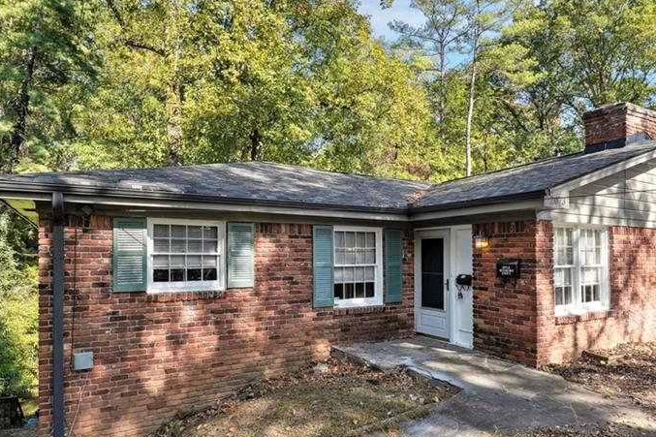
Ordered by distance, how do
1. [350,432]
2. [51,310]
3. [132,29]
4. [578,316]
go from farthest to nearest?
[132,29], [578,316], [51,310], [350,432]

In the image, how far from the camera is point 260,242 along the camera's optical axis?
7402 mm

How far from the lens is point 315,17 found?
753 inches

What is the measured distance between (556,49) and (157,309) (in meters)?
24.2

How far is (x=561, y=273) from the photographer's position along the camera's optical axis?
740 centimetres

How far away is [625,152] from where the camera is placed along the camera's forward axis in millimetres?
8136

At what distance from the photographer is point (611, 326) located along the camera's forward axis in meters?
7.88

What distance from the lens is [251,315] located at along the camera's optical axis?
7.21 meters

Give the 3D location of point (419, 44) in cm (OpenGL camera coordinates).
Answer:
(462, 864, -2286)

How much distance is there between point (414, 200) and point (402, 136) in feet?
34.4

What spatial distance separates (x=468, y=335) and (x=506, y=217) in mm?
2284

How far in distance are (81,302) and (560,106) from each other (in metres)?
25.8

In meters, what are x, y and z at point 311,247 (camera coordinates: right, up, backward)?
(-0.25, -0.51, -7.81)

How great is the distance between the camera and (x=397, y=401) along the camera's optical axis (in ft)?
18.7

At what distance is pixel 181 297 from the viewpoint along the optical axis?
264 inches

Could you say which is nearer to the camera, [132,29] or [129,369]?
[129,369]

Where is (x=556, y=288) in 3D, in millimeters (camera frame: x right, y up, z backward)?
(3863, -1177, -7282)

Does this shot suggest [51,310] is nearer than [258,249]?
Yes

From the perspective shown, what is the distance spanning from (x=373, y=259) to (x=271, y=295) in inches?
86.7

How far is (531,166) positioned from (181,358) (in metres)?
7.60

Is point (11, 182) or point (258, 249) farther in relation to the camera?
point (258, 249)

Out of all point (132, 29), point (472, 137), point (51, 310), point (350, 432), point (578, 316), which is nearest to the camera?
point (350, 432)

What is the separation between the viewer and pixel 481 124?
81.5 feet
